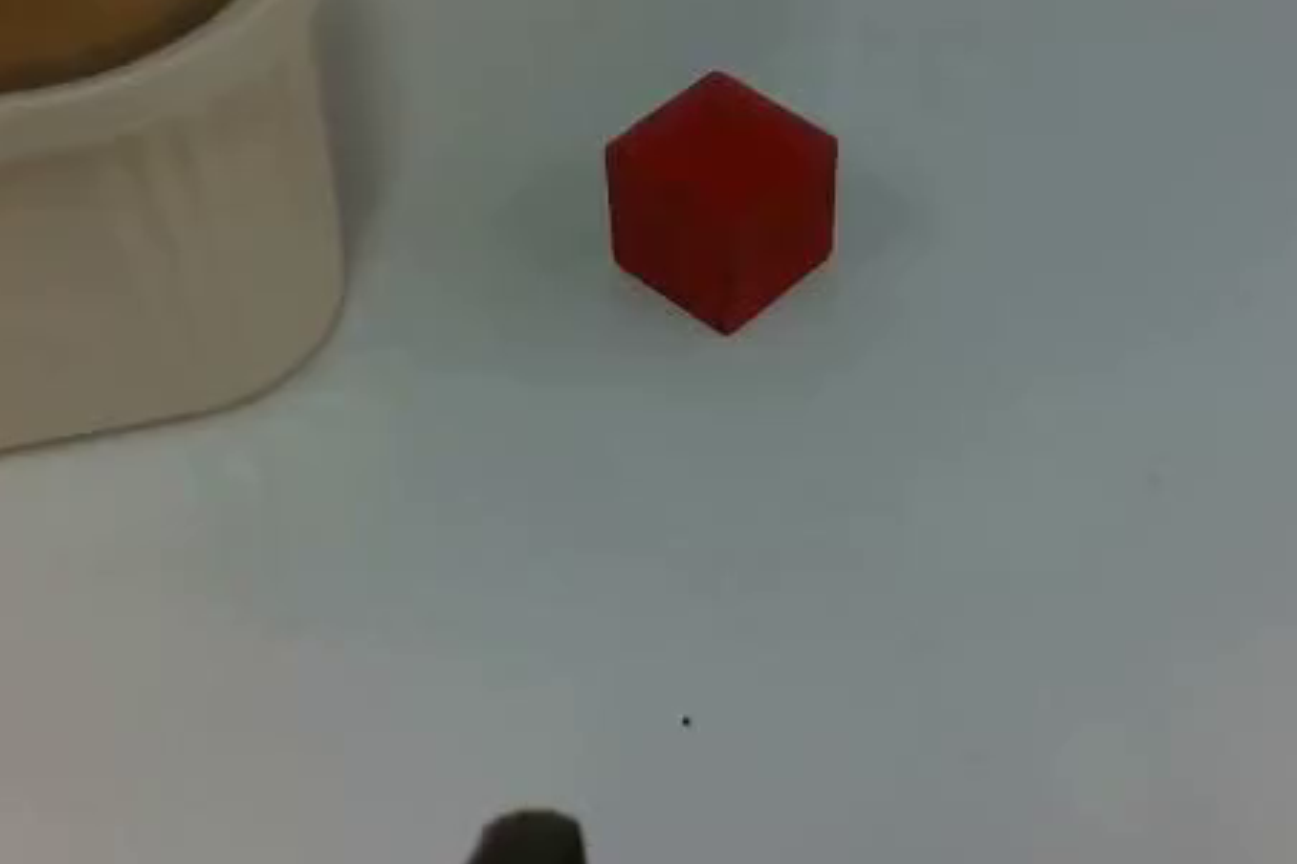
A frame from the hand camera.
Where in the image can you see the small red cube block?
(721, 199)
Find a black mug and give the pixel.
No black mug in view, so I can't say.
